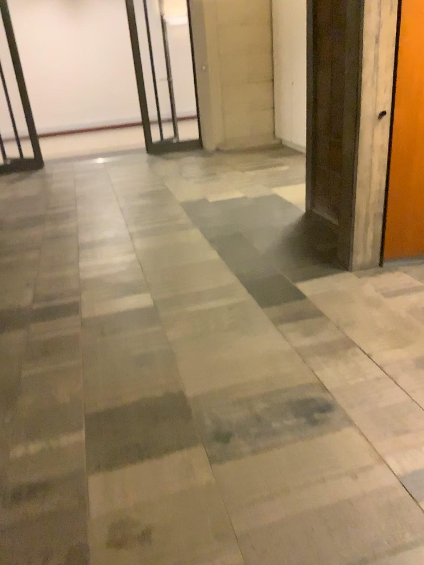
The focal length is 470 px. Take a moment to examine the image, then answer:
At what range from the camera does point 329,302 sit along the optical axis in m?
2.82

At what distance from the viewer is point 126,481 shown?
5.66 feet

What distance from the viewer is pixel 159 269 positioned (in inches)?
135

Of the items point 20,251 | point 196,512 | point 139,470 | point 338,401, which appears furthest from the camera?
point 20,251

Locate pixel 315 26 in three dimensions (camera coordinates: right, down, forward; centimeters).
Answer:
(80, -190, 359)

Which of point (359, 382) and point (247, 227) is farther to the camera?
point (247, 227)

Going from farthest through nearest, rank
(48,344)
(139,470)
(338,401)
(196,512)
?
(48,344) > (338,401) > (139,470) > (196,512)

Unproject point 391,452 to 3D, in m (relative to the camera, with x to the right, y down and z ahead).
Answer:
(0.67, 0.65, 1.75)

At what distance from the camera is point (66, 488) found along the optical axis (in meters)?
1.72

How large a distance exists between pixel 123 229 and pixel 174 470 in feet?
9.20

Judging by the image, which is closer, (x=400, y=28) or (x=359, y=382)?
(x=359, y=382)

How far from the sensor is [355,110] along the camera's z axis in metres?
2.71

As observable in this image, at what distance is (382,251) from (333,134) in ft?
3.59

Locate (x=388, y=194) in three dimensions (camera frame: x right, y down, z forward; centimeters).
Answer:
(111, -51, 296)

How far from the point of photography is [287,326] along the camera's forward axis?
2.61 metres

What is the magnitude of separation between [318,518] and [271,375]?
770mm

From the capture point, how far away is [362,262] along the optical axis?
311 cm

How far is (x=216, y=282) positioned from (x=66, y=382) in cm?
123

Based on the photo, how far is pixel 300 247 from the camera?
11.8ft

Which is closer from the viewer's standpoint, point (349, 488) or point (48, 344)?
point (349, 488)

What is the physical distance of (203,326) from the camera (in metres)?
2.65

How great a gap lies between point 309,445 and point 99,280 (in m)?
2.06

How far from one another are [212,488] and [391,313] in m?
1.50
